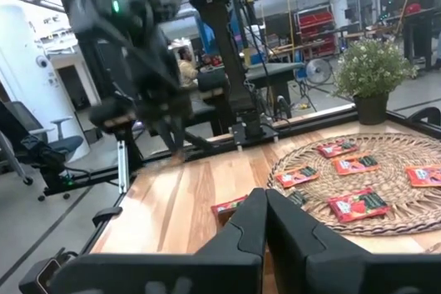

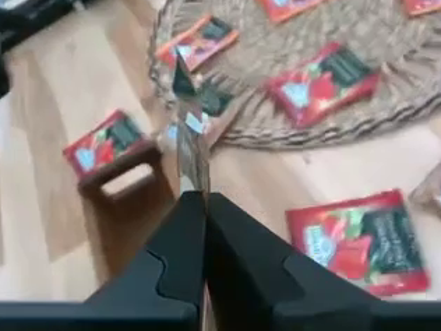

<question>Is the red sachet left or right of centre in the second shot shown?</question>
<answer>Right.</answer>
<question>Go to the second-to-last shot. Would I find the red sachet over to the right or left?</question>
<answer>Right.</answer>
